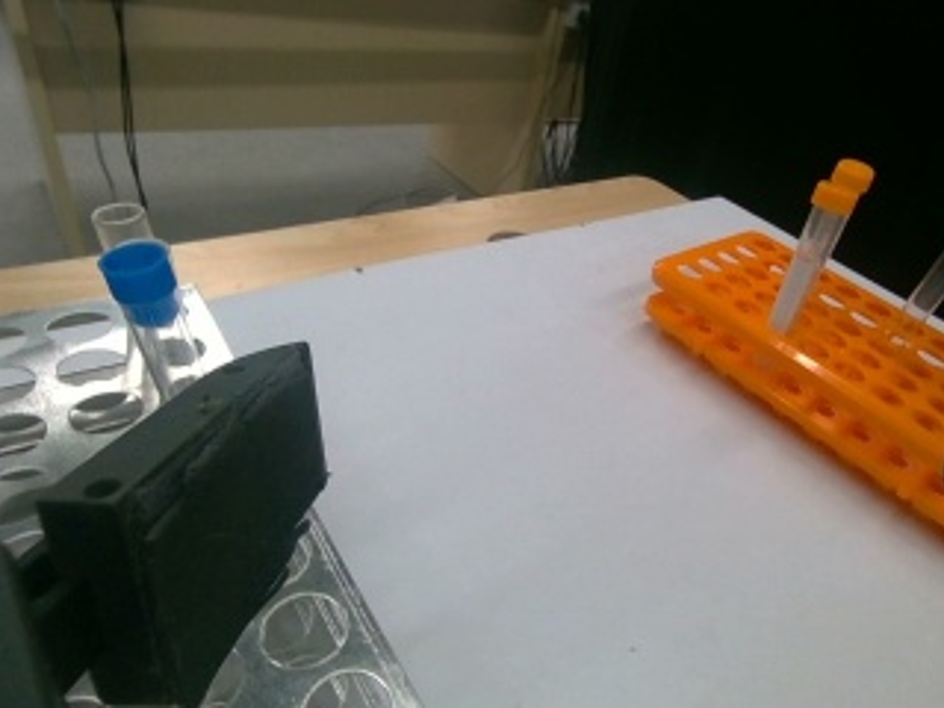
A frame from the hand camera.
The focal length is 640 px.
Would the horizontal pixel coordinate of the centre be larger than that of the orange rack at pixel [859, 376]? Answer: no
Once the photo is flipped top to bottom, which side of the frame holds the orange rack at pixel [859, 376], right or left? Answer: right
